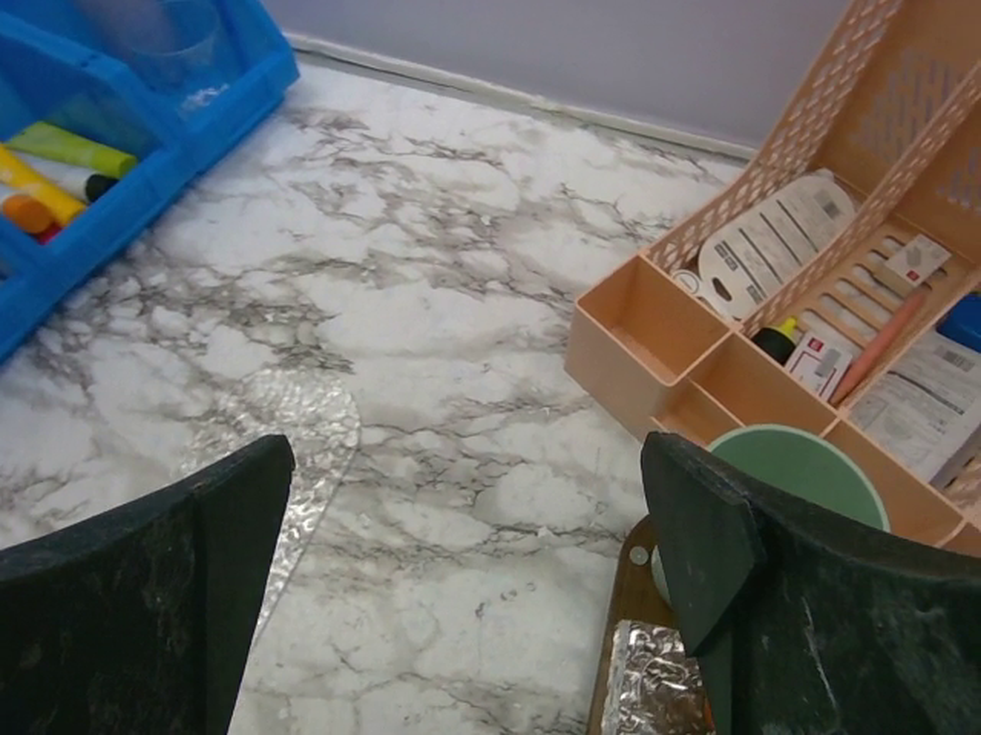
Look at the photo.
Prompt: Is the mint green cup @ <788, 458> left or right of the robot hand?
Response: Hmm, right.

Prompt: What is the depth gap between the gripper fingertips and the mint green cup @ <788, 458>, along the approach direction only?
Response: Around 0.068 m forward.

